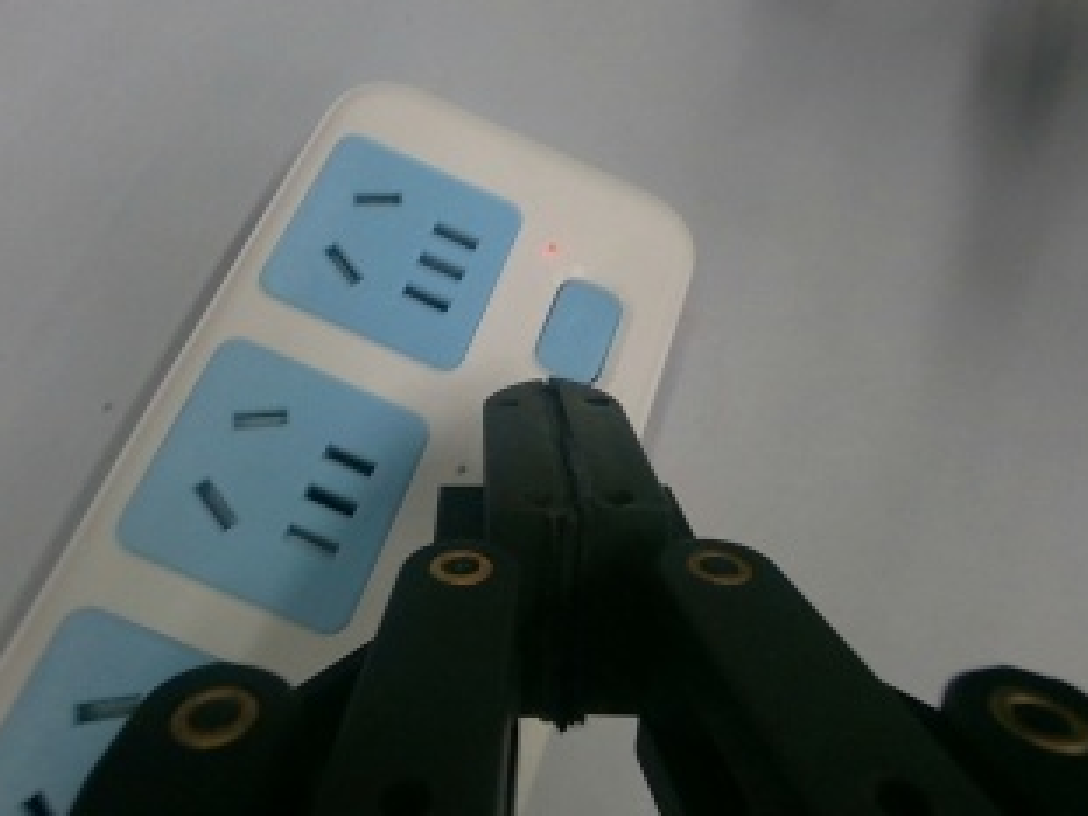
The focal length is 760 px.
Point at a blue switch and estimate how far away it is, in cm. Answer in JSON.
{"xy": [582, 330], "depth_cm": 12.7}
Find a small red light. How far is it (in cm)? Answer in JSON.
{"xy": [547, 250], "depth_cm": 13.0}
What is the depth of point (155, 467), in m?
0.11
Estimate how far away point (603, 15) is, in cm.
19.1
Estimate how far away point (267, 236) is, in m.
0.12
